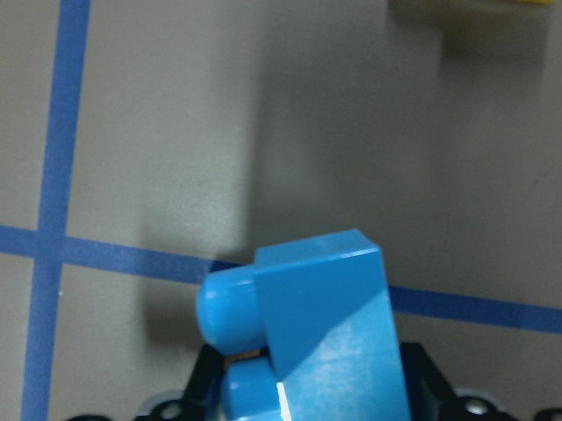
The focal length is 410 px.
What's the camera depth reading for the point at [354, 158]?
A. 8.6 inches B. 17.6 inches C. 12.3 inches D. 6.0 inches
D
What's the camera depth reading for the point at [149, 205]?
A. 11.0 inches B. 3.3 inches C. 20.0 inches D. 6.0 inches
D
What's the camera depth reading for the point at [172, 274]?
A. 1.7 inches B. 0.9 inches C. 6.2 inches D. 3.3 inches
C
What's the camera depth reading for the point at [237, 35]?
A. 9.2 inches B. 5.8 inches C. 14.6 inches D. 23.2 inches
B
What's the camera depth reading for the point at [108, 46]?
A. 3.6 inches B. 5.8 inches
B
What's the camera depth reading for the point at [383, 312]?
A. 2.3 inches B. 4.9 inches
B
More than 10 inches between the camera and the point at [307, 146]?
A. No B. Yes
A
